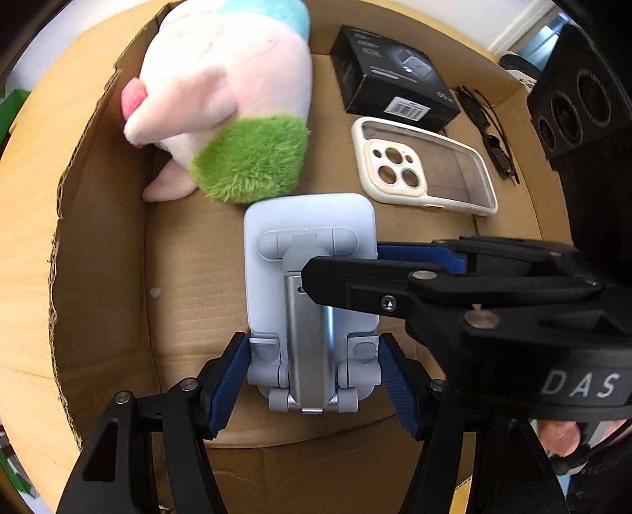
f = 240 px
Quick one: depth of the spot at pixel (x=174, y=394)? (Unit: inches)
Around 2.5 inches
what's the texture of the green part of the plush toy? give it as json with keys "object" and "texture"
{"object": "green part of the plush toy", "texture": "fluffy"}
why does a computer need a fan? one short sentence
a fan moves hot air away from the parts so they don't overheat.
How far is the spot at pixel (x=438, y=174) from me, looking through this camera? (Unit: inches)
Around 7.1 inches
So which is further, the black charger box located at (x=395, y=75) or the pale blue folding phone stand located at (x=307, y=342)?
The black charger box
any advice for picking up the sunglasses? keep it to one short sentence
grip them gently by the frame so you don't scratch the lenses or bend the arms.
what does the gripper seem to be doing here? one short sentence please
it seems to be reaching into a cardboard box to pick up or put down a folding stand.
How far is the white phone case located at (x=423, y=166) from me, looking through this camera? (Unit: inches)
Around 7.0 inches
